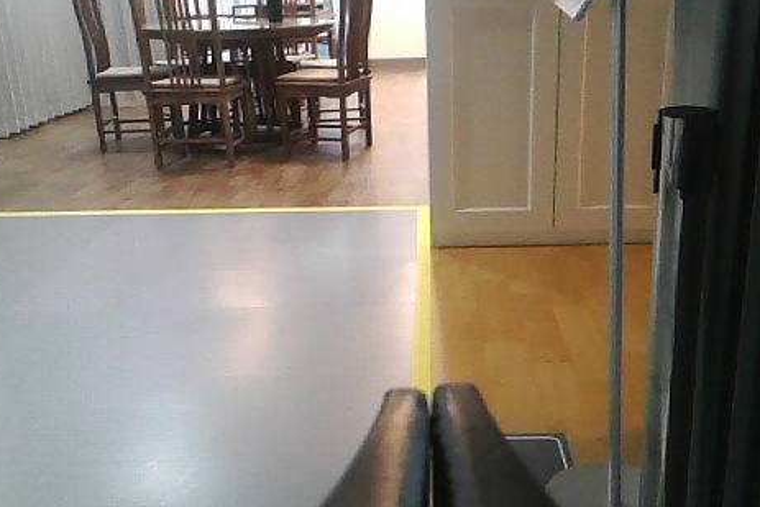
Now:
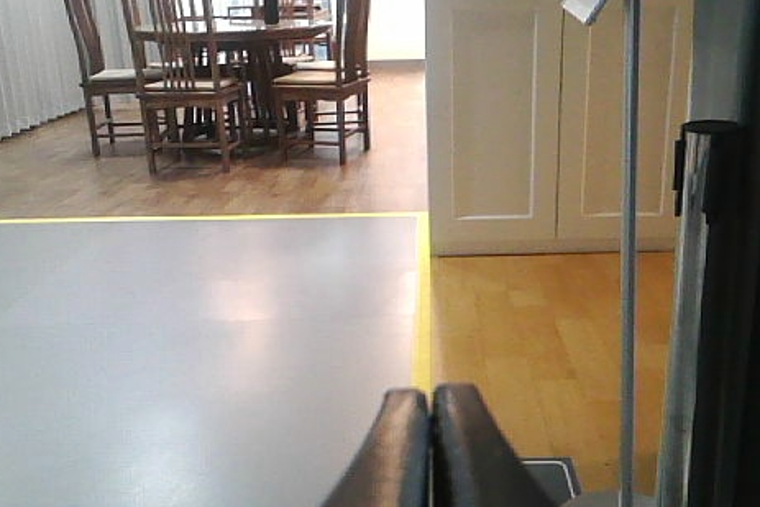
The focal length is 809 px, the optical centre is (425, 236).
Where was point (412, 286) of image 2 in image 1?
[413, 275]
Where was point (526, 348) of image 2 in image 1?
[522, 334]
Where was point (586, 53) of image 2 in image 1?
[583, 50]
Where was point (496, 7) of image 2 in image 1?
[495, 5]
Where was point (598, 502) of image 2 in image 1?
[589, 473]
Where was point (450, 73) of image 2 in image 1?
[450, 70]
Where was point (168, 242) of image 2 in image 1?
[175, 234]
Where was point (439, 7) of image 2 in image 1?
[439, 5]
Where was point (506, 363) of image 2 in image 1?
[503, 348]
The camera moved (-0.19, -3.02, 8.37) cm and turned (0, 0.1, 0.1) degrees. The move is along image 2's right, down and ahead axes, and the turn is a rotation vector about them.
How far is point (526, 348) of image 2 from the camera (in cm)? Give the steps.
Match in image 1: (522, 334)
Lens distortion: small
With the camera's turn undone = (522, 334) rotated by (0, -0.1, -0.1) degrees = (521, 334)
Disparity in y = 334 - 348 = -14 px
Pixels from centre = 334 - 236 = 98 px
Depth = (focal length · move down - pixels from centre · move ahead) / disparity = (809 · (-3.02) - 98 · 8.37) / (-14) = (-2443.18 - 820.26) / (-14) = -3263.44 / (-14) = 233.1 cm
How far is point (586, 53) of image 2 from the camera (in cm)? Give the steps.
Match in image 1: (583, 50)
Lens distortion: small
With the camera's turn undone = (583, 50) rotated by (0, -0.1, -0.1) degrees = (581, 50)
Disparity in x = 581 - 586 = -5 px, too small to triangulate
Estimated depth ≈ 291.6 cm
